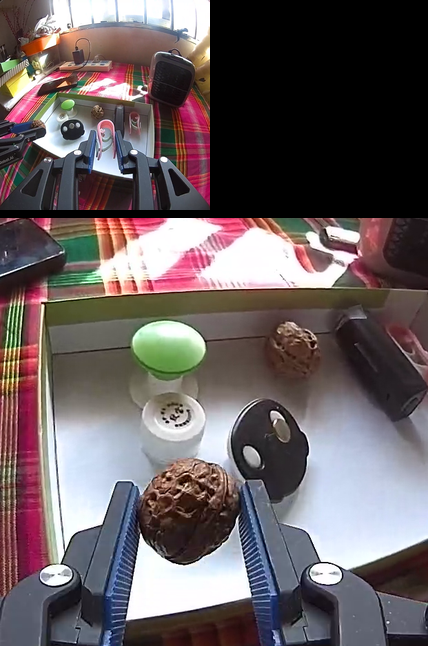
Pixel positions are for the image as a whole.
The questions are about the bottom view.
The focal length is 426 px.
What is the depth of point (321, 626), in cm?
6.7
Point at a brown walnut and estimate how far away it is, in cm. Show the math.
Location: (186, 518)
Edges: (151, 547), (227, 472)
Apparent size = √((227 - 151)² + (547 - 472)²) = 107 px
True size ≈ 2.9 cm
Distance = focal length · true size / apparent size = 426 · 2.9 / 107 = 11.5 cm
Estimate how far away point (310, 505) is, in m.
0.174
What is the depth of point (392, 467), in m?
0.193
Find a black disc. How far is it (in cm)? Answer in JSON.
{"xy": [269, 448], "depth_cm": 16.7}
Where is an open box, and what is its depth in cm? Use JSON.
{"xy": [367, 503], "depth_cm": 17.8}
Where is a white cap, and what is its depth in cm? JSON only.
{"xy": [172, 424], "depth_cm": 17.2}
